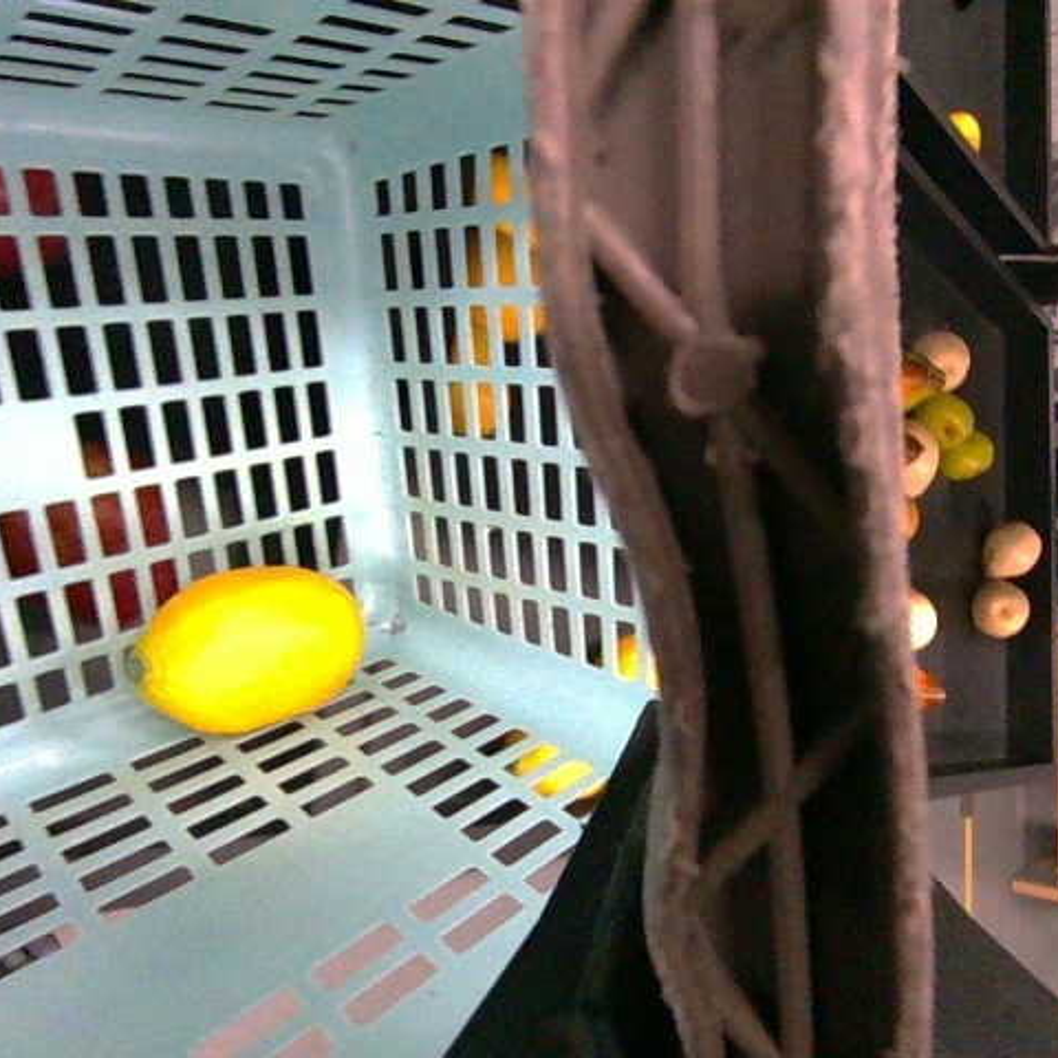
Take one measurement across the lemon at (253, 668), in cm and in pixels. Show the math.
Actual size ≈ 5.4 cm
Edges: (222, 574), (271, 720)
Apparent size = sqrt((271 - 222)^2 + (720 - 574)^2) = 154 px
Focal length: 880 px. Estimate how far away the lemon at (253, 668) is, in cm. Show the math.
Distance = focal length * actual size / apparent size = 880 * 5.4 / 154 = 30.9 cm
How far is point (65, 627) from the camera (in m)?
0.288
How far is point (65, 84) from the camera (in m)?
0.245
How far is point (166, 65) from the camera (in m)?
0.242
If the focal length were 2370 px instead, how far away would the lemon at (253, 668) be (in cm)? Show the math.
Distance = focal length * actual size / apparent size = 2370 * 5.4 / 154 = 83.1 cm
